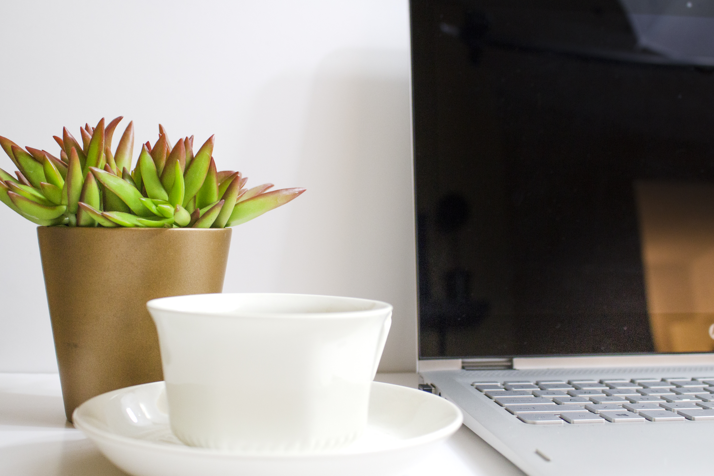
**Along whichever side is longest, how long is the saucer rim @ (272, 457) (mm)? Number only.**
134

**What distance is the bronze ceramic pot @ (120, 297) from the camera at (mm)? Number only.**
346

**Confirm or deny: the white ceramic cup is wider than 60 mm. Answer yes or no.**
Yes.

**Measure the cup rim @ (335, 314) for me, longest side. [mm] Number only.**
96

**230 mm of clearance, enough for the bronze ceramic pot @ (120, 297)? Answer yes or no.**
Yes.

